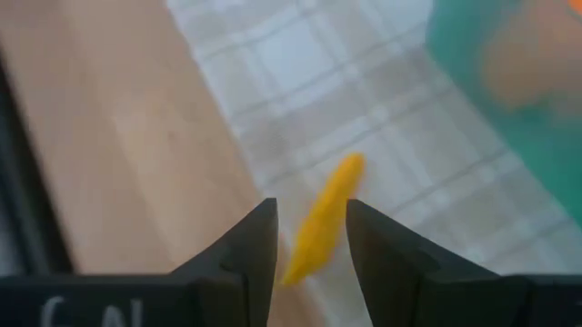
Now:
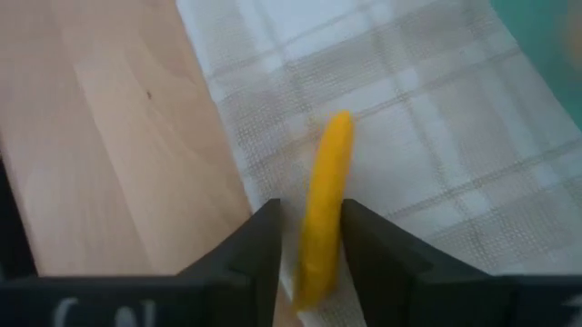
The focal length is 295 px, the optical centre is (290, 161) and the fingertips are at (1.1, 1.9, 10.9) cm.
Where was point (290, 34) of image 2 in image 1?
[289, 87]
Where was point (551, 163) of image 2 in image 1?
[492, 166]
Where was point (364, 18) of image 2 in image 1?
[340, 75]
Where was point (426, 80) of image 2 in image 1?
[391, 115]
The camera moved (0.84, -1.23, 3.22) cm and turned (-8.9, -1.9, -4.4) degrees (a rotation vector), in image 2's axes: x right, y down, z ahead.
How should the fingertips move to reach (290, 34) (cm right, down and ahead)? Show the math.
Same point in image 1: (289, 87)
Lens distortion: small
With the camera's turn undone = (289, 87) rotated by (8.9, 1.9, 4.4) degrees = (307, 36)
Disparity in x = 307 - 290 = 17 px
Pixels from centre = 307 - 290 = 17 px
Depth = (focal length × move right - pixels from centre × move ahead) / disparity = (295 × 0.84 - 17 × 3.22) / 17 = (247.8 - 54.74) / 17 = 193.06 / 17 = 11.4 cm
Right of the camera = (x - centre x) × depth / focal length = (290 - 290) × 11.4 / 295 = 0.0 cm
Down from the camera = (y - centre y) × depth / focal length = (34 - 161) × 11.4 / 295 = -4.9 cm
From the fingertips = (right, down, depth) - fingertips = (0.0, -4.9, 11.4) - (1.1, 1.9, 10.9) = (-1.1, -6.8, 0.5) cm
Is that point where the fingertips would close? no
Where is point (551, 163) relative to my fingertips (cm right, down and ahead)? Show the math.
Same point in image 1: (492, 166)
Lens distortion: small
With the camera's turn undone = (492, 166) rotated by (8.9, 1.9, 4.4) degrees = (509, 136)
Disparity in x = 509 - 551 = -42 px
Pixels from centre = 509 - 290 = 219 px
Depth = (focal length × move right - pixels from centre × move ahead) / disparity = (295 × 0.84 - 219 × 3.22) / (-42) = (247.8 - 705.18) / (-42) = -457.38 / (-42) = 10.9 cm
Right of the camera ≈ 9.8 cm
Down from the camera ≈ 0.1 cm
From the fingertips = (right, down, depth) - fingertips = (9.8, 0.1, 10.9) - (1.1, 1.9, 10.9) = (8.7, -1.8, 0.0) cm
Is that point where the fingertips would close? no
